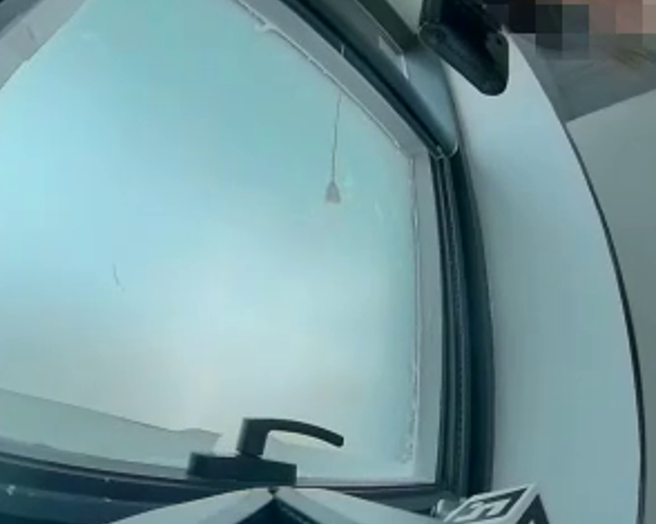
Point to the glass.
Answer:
(146,235)

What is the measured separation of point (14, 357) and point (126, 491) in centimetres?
13.7

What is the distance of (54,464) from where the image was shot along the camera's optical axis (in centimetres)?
14.4

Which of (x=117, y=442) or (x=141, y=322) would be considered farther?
(x=141, y=322)

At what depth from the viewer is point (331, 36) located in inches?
23.55

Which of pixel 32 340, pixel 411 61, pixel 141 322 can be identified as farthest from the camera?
pixel 411 61

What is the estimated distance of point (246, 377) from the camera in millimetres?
333

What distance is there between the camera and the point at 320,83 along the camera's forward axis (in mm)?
658

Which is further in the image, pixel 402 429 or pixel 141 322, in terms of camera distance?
pixel 402 429

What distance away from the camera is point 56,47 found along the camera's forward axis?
0.280 meters

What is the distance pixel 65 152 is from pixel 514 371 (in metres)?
0.745

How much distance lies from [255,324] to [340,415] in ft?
0.592

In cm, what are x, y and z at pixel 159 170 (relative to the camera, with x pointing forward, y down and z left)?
(33.4, -10.4, 17.5)

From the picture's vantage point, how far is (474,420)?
545mm

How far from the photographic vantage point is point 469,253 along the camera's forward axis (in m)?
0.718

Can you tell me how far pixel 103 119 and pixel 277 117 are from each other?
27.4 centimetres

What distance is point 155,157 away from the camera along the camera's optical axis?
0.335 m

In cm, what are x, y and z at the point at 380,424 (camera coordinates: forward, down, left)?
(48.8, 24.8, -8.8)
